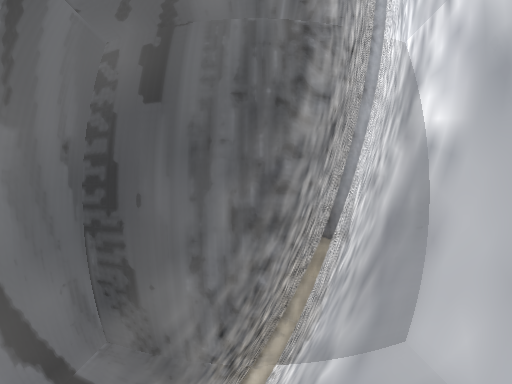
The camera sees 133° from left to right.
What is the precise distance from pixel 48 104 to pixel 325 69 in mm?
274

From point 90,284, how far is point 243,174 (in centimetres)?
10.1

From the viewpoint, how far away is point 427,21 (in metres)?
0.10

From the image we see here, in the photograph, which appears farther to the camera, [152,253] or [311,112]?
[311,112]

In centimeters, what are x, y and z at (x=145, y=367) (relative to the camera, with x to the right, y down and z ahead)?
(-6.7, 10.7, 9.3)

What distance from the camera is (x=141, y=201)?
0.07 metres

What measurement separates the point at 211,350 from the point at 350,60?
59.3cm

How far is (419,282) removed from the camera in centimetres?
6.1

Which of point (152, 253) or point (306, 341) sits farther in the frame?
point (306, 341)

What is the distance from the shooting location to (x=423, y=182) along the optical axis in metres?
0.09

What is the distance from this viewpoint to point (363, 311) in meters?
0.11

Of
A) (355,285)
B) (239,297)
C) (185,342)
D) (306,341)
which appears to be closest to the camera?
(185,342)

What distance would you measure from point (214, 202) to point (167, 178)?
1.54 inches

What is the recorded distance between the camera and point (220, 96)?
0.290 feet

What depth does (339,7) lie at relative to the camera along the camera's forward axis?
21.4cm

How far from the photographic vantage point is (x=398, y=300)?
0.238ft

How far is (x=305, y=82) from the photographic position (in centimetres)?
18.1

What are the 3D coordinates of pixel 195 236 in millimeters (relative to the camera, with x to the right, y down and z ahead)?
(-31, 22, 107)

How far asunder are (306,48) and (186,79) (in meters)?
0.14

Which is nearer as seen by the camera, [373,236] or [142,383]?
[142,383]

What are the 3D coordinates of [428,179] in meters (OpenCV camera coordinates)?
(0.085, -0.006, 0.086)

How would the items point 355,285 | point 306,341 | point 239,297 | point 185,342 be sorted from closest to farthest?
point 185,342, point 355,285, point 239,297, point 306,341

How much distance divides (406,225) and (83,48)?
15.1 centimetres
